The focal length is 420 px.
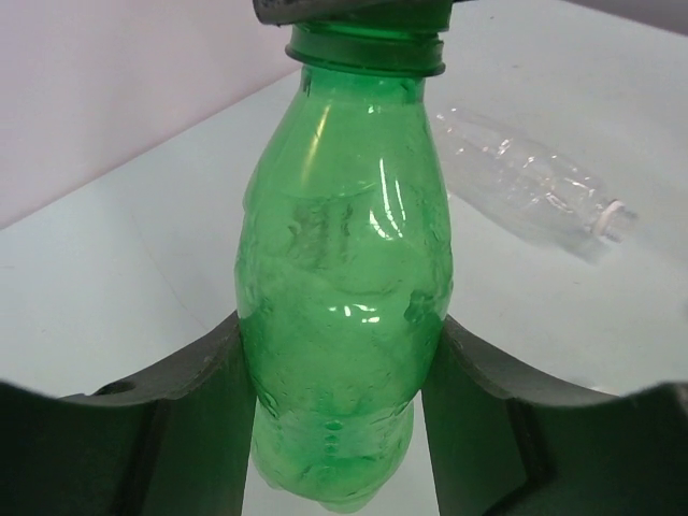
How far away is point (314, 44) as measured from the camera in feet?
0.27

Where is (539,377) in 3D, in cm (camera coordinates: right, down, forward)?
(3.8, 2.3, 8.2)

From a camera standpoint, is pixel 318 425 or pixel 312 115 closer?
pixel 312 115

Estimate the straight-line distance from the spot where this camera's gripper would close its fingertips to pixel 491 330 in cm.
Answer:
22.2

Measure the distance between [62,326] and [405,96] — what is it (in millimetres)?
451

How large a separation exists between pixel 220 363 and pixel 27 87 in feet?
1.75

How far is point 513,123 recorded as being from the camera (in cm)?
47.3

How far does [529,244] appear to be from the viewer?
14.77 inches

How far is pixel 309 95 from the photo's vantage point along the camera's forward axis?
8.8cm

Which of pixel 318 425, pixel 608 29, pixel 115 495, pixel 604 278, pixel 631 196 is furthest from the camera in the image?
pixel 608 29

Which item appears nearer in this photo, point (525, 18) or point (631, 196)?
point (631, 196)

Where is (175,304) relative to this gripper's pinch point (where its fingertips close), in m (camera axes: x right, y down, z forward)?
(-0.164, 0.024, 0.255)

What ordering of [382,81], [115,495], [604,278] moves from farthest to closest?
[604,278], [382,81], [115,495]

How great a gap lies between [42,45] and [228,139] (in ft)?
0.69

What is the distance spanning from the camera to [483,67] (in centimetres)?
54.6

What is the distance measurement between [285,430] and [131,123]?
1.804 feet

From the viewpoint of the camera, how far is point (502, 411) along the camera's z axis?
69mm

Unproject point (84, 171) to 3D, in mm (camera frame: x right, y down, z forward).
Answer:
(-345, -117, 545)

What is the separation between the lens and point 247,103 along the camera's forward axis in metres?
0.59

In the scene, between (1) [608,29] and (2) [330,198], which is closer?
(2) [330,198]

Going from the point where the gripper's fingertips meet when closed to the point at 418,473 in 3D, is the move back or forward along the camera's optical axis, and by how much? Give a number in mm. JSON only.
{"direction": "forward", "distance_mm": 135}

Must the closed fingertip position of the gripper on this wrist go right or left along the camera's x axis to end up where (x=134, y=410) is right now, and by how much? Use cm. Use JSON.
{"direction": "left", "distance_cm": 2.7}

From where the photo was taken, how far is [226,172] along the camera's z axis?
1.667ft

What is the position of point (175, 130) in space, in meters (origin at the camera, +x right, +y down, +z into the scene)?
(-0.239, -0.182, 0.581)

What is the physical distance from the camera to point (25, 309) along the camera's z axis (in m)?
0.44

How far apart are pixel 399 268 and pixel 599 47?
1.974ft

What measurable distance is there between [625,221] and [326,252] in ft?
1.07
